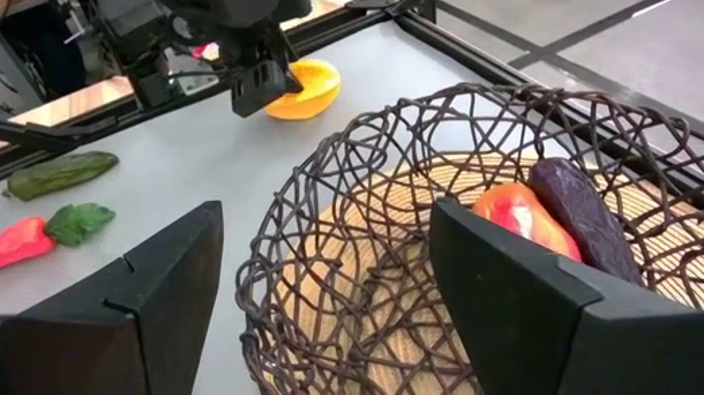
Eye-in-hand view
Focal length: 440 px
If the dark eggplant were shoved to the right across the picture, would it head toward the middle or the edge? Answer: The edge.
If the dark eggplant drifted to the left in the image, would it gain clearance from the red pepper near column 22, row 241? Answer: No.
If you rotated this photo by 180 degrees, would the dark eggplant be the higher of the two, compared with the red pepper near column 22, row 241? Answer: No.
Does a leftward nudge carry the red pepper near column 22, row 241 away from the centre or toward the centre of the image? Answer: Away from the centre.
